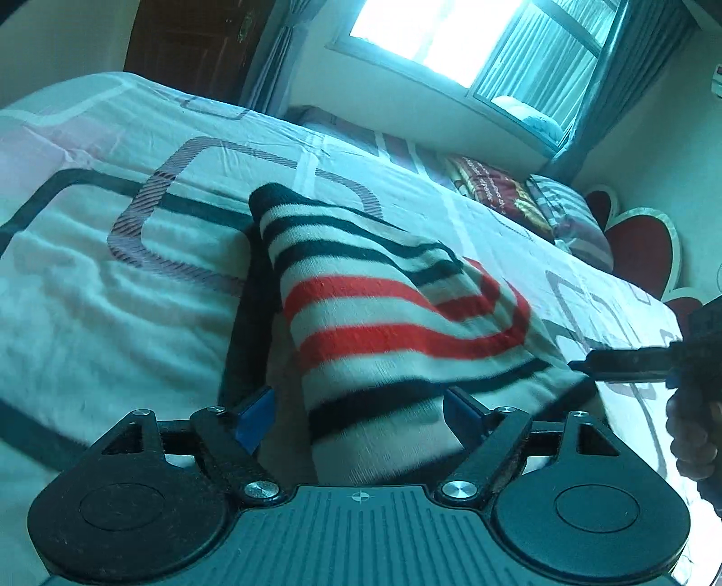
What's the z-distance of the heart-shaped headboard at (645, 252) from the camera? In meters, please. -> About 1.443 m.
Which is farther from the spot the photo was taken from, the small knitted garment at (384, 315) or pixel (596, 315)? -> Pixel (596, 315).
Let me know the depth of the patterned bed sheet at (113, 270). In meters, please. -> About 0.177 m.
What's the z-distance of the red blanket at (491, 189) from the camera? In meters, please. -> About 1.386 m.
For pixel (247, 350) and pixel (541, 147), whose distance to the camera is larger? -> Pixel (541, 147).
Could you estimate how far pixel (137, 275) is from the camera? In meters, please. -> About 0.185 m.
